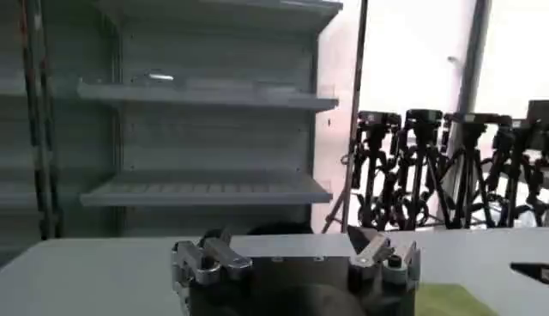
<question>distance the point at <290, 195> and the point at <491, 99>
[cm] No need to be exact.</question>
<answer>About 163 cm</answer>
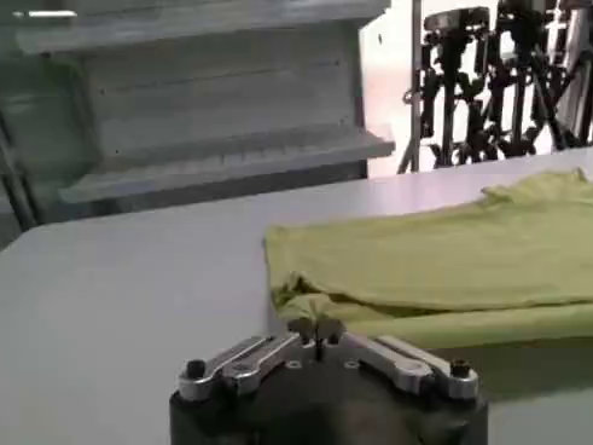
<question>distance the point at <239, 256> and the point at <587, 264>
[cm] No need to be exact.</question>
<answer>About 32 cm</answer>
